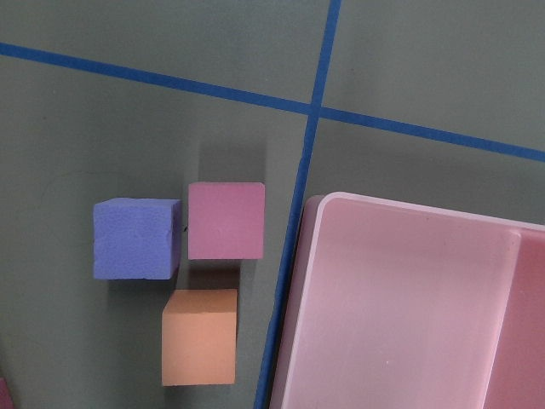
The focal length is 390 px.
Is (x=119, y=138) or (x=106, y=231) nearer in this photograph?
(x=106, y=231)

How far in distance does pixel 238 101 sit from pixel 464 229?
9.93 inches

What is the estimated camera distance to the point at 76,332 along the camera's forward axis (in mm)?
367

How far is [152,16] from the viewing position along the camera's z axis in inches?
13.59

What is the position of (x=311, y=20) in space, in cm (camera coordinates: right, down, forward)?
(3.5, -16.7, 35.7)

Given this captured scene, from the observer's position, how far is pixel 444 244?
388mm

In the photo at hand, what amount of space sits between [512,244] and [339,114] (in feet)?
0.721

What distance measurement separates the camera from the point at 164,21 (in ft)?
1.136

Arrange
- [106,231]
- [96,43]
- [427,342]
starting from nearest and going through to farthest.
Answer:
[106,231]
[96,43]
[427,342]

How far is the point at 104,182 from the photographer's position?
35.6 cm

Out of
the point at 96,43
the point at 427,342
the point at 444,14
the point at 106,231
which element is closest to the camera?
the point at 106,231

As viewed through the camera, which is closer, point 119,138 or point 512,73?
point 119,138

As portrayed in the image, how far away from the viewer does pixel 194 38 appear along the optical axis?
35.0 centimetres

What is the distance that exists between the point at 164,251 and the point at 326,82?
20.9cm

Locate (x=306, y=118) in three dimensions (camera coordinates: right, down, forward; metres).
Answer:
(0.031, -0.079, 0.366)

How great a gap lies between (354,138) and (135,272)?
0.227m

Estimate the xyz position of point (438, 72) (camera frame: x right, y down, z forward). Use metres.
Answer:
(0.158, -0.124, 0.373)

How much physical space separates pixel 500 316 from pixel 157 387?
1.150 feet

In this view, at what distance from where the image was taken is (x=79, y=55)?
343mm

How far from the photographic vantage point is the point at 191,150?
36.0cm

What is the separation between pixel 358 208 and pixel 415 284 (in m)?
0.097

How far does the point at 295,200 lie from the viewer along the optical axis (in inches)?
14.71
